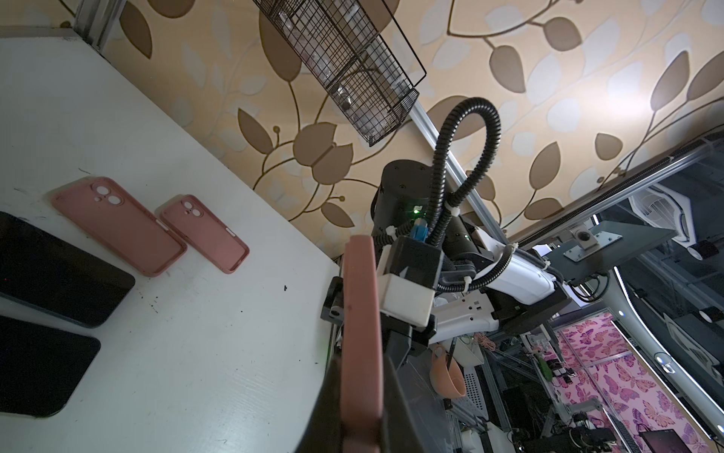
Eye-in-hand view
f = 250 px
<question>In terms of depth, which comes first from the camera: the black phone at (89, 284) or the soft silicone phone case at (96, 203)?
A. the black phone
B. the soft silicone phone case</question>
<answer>A</answer>
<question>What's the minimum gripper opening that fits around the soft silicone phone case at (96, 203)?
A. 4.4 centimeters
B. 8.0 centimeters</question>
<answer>B</answer>
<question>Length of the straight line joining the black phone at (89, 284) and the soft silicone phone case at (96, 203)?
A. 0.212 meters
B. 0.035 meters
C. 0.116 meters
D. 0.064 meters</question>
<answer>C</answer>
